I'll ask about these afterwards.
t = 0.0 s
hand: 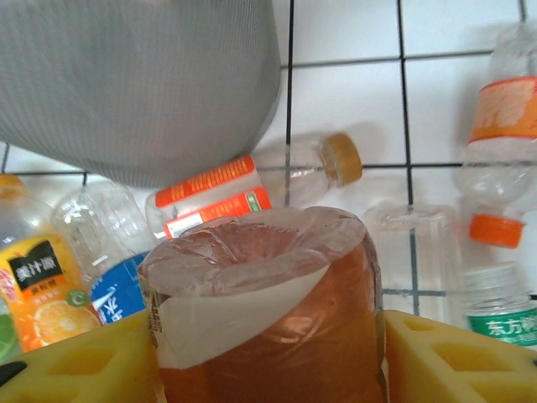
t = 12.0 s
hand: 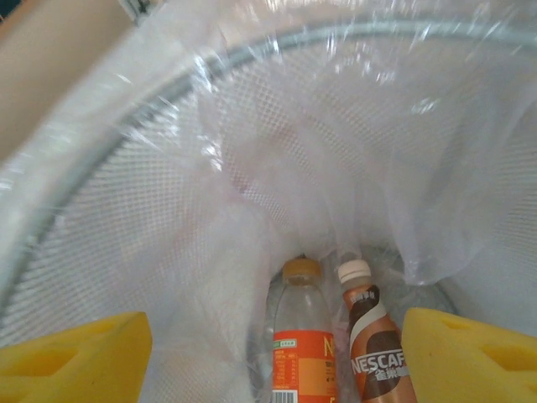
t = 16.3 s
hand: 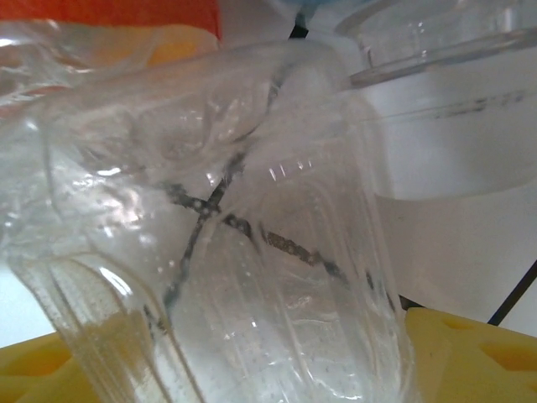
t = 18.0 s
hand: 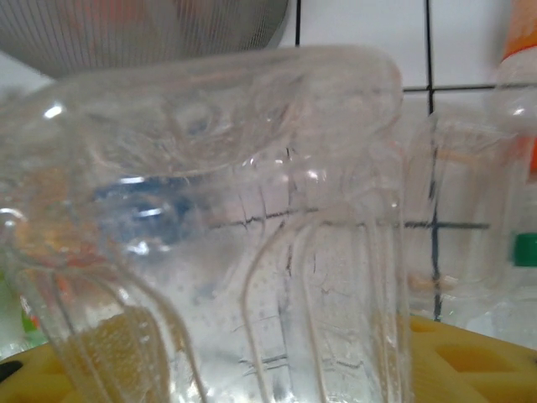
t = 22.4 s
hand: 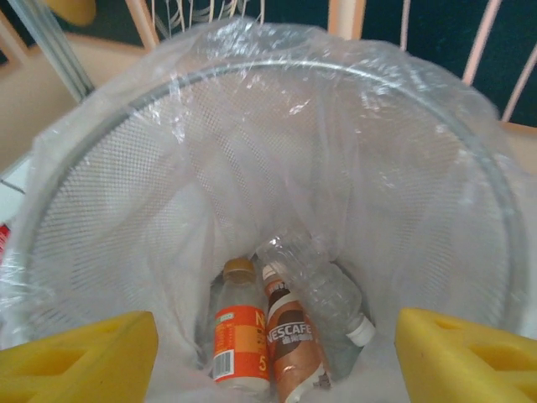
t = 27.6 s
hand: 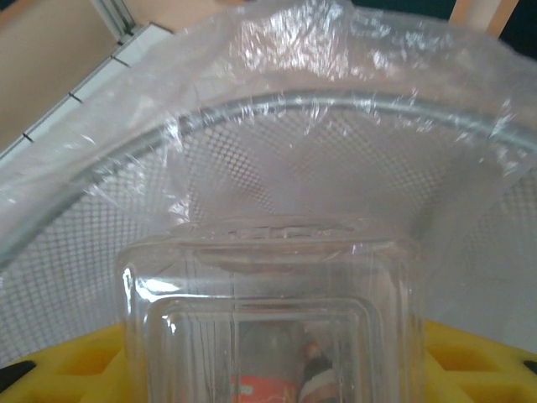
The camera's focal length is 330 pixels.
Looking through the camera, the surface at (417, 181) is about 13 centimeters away.
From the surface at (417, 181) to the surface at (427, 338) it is 8 centimeters.
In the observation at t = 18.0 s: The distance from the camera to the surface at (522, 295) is 21 centimeters.
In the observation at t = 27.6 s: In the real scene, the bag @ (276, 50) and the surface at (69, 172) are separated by 9 centimeters, point to point.
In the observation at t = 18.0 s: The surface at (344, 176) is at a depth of 24 centimeters.
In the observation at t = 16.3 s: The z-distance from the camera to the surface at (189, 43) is 8 centimeters.
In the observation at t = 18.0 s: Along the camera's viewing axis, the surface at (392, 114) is 25 centimeters out.
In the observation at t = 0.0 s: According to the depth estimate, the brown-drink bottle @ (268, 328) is 6 centimeters from the camera.
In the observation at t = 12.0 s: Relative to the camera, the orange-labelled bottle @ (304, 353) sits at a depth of 29 centimeters.
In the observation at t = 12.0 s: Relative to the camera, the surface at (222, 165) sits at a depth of 16 centimeters.
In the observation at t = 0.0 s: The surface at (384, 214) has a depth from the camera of 26 centimeters.
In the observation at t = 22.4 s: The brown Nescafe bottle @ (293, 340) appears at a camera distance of 34 centimeters.
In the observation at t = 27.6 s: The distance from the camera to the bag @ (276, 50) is 12 centimeters.
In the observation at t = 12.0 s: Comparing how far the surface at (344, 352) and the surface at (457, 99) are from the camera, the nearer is the surface at (457, 99).
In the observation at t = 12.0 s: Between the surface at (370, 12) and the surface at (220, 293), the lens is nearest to the surface at (370, 12).
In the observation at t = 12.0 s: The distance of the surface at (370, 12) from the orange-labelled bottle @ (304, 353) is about 26 centimeters.
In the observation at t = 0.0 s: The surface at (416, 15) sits 30 centimeters from the camera.
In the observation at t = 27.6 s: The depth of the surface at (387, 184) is 14 centimeters.
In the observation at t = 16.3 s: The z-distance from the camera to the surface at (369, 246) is 10 centimeters.
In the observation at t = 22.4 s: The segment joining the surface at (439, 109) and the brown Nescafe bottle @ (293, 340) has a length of 25 centimeters.
